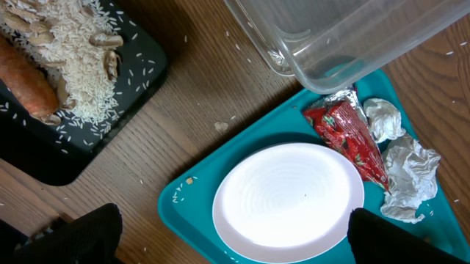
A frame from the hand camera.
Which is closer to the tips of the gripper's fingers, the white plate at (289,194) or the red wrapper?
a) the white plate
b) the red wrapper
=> b
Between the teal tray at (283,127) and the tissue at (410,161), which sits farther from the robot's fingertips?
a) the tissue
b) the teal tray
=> a
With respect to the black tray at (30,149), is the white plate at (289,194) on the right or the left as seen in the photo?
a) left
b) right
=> b
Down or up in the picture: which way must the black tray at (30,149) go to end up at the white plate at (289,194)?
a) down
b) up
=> a
